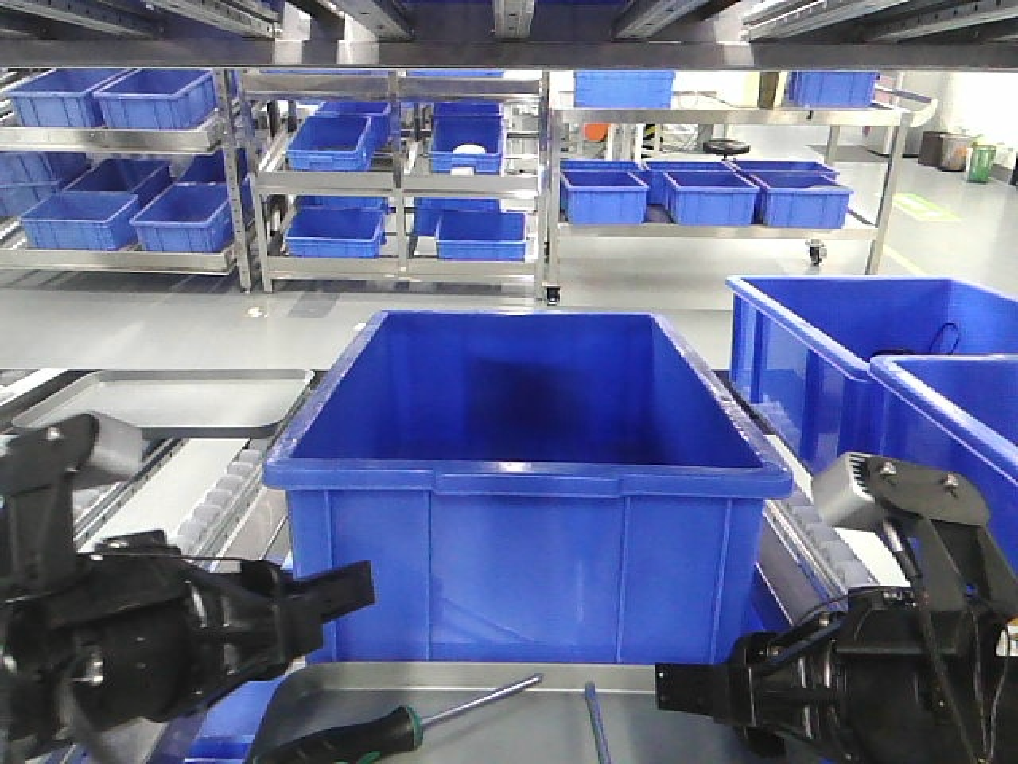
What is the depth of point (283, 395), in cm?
117.4
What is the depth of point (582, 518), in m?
0.538
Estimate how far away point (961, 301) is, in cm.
113.7
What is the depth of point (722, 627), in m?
0.560
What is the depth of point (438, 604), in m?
0.559
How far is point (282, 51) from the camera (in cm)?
101.1
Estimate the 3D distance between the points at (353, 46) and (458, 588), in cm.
75.7
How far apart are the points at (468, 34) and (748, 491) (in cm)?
75.9
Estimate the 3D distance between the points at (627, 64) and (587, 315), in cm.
33.9
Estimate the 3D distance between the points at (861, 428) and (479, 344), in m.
0.441
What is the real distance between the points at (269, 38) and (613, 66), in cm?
44.4
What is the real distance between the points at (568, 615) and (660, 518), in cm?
10.0
